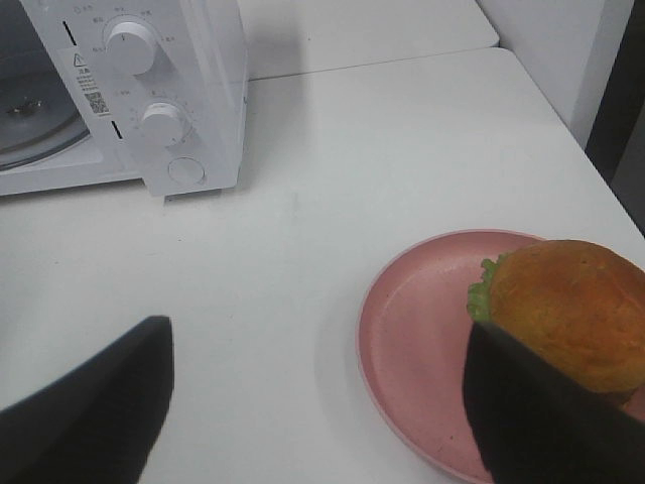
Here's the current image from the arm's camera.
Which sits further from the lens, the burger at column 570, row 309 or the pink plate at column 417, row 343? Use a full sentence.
From the camera's viewpoint, the farther of the pink plate at column 417, row 343 and the burger at column 570, row 309 is the pink plate.

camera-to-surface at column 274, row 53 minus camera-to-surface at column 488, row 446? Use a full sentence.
Taking the surface at column 488, row 446 as the reference, the surface at column 274, row 53 is farther away by 614 mm.

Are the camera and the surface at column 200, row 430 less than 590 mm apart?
Yep.

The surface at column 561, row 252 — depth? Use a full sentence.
The surface at column 561, row 252 has a depth from the camera of 294 mm.

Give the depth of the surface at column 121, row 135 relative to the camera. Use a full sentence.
From the viewpoint of this photo, the surface at column 121, row 135 is 478 mm away.

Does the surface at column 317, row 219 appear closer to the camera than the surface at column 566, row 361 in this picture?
Nope.

